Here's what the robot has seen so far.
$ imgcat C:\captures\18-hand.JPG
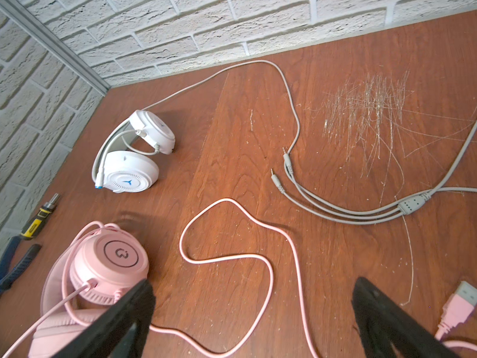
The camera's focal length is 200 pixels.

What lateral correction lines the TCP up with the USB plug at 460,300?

right 20.4 cm

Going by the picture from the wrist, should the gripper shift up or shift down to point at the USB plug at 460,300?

down

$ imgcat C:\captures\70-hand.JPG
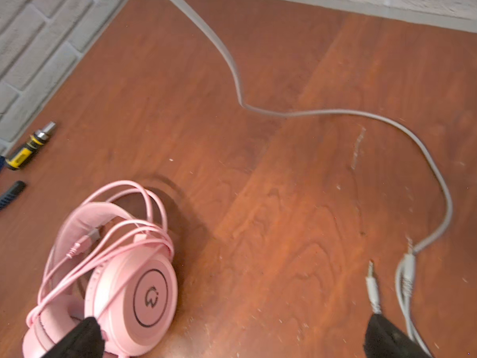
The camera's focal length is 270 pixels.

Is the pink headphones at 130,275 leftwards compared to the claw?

yes

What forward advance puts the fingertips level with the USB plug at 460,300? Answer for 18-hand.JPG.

approximately 5.8 cm

